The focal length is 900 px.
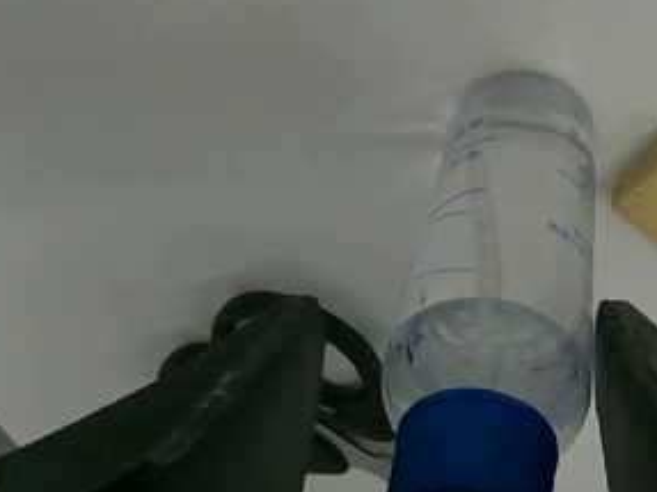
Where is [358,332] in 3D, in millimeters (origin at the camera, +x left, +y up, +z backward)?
(-8, -23, -242)

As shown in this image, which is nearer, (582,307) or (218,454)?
(218,454)

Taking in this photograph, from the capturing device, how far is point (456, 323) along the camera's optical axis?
12.7cm

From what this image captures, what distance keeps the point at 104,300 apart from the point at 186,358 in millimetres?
27

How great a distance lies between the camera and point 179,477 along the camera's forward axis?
8.5cm

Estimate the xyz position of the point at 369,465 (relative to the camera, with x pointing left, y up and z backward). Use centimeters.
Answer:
(-1.3, -6.5, -26.7)

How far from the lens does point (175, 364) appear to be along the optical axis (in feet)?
0.858

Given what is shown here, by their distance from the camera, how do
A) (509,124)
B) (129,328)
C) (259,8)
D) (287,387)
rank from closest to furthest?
(287,387) → (509,124) → (259,8) → (129,328)

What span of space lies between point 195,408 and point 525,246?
0.204 feet

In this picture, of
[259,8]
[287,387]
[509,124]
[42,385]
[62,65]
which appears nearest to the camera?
[287,387]

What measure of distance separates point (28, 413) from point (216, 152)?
4.98 inches

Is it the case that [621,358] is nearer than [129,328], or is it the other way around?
[621,358]

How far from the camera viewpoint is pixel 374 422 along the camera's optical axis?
9.99 inches

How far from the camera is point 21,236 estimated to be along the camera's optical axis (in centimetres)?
25.2

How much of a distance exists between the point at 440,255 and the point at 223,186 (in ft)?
0.308

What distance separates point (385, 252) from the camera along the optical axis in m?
0.224

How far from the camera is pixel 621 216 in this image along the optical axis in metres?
0.200

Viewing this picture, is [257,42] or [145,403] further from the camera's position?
[257,42]

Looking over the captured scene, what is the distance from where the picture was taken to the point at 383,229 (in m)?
0.220

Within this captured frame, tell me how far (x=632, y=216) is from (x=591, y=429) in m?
0.080

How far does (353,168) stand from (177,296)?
0.068 meters

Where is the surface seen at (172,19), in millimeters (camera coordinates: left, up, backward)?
(33, 49, -200)

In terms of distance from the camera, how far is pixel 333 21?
190 mm
